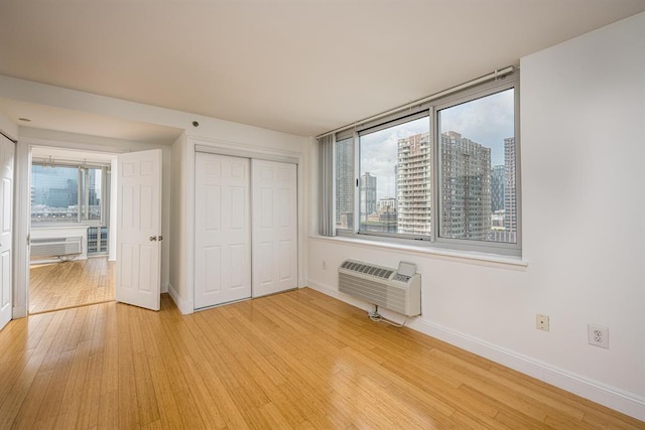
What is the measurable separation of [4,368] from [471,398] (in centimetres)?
354

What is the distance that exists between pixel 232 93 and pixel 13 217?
293 centimetres

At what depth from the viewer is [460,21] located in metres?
1.75

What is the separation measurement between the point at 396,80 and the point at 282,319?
2.78 metres

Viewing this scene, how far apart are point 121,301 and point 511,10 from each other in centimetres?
499

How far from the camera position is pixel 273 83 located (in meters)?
2.59

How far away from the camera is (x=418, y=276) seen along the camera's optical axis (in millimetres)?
2867

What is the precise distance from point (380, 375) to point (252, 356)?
1.09 m

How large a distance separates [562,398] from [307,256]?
3271mm

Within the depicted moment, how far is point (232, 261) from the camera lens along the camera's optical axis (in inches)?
150

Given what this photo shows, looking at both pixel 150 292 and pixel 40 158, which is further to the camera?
pixel 40 158

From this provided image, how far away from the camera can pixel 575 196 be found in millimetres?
1923

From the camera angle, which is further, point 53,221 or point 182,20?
point 53,221

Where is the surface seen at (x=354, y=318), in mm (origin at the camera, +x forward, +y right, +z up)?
(3236, 370, -1210)

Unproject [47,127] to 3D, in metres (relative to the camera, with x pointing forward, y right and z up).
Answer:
(3.29, -3.26, 1.04)

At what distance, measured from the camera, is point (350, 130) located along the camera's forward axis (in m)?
4.00

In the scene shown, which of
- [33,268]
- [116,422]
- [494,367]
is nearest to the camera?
[116,422]

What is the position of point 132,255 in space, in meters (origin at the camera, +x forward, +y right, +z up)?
(3.67, -2.51, -0.53)

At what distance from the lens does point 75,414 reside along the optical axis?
173cm

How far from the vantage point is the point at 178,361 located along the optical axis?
2.35 m

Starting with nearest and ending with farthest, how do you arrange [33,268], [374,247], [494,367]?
[494,367]
[374,247]
[33,268]

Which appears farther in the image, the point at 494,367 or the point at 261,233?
the point at 261,233

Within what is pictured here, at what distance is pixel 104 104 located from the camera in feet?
9.37
